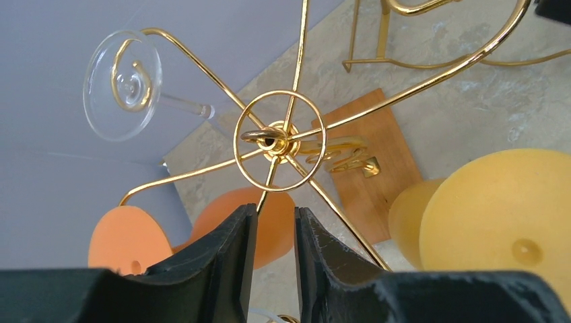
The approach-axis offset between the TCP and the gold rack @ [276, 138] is 3 centimeters.
